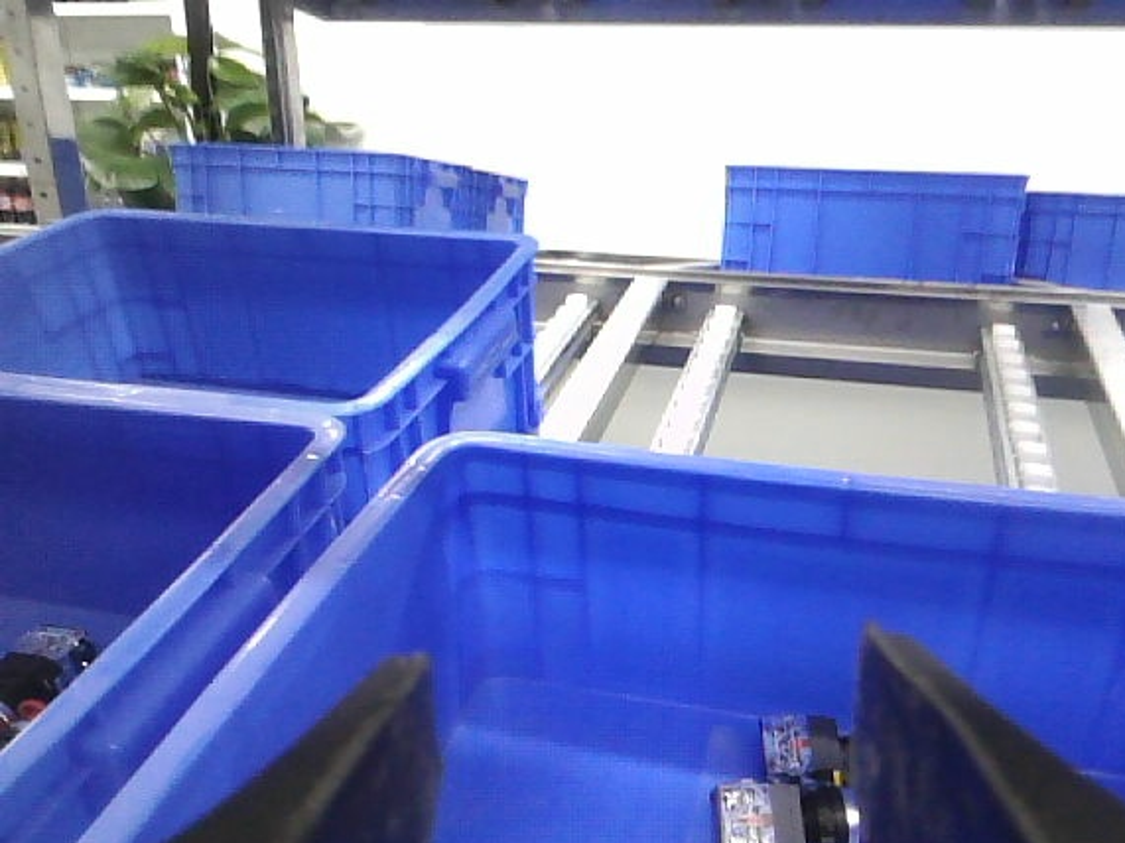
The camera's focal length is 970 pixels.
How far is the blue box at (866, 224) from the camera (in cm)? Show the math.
Real size ≈ 40.8 cm
Opposite edges: (726, 220), (1018, 230)
Size in the image = √((1018 − 726)² + (230 − 220)²) = 292 px
Distance = focal length × real size ÷ size in the image = 970 × 40.8 ÷ 292 = 135.5 cm
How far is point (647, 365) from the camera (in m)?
1.125
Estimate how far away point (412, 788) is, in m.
0.106
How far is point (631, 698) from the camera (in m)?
0.557
